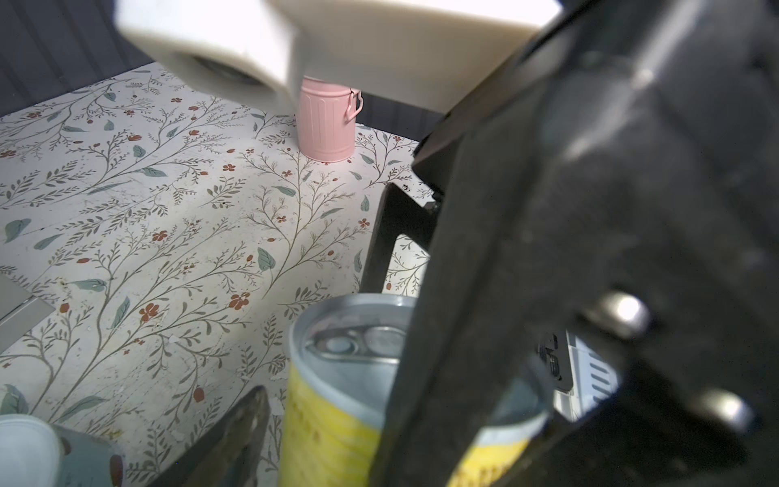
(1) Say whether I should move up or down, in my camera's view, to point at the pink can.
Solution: up
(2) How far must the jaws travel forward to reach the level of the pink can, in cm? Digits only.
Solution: 34.6
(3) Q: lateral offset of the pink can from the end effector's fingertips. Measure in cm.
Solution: left 7.8
